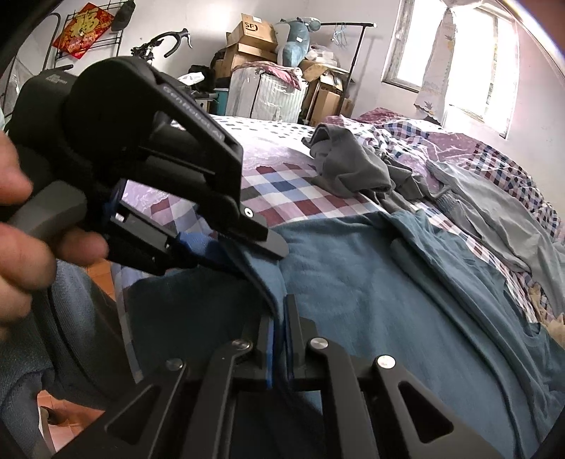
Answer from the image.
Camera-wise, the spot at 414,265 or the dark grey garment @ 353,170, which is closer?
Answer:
spot at 414,265
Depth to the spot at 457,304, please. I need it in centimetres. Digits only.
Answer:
14.5
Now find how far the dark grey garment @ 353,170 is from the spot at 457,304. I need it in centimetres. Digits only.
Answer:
20.0
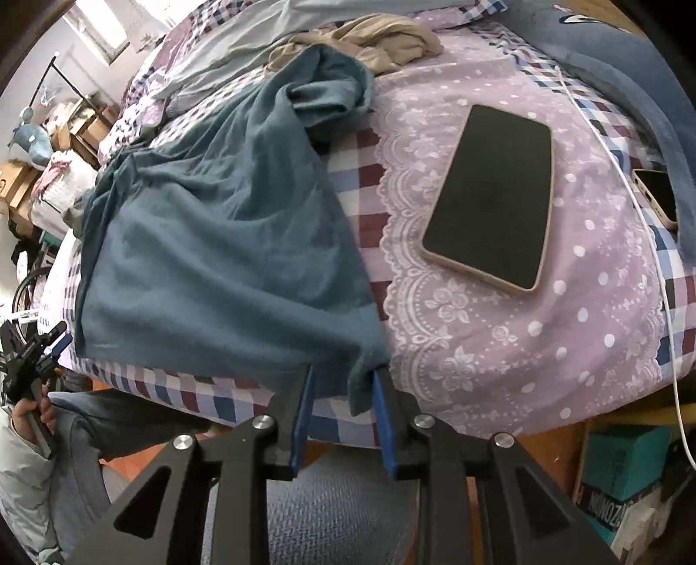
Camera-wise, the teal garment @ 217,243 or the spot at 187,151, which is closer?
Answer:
teal garment @ 217,243
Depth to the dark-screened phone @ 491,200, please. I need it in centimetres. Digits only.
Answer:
14.5
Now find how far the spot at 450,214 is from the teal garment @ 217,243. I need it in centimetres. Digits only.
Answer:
16.9
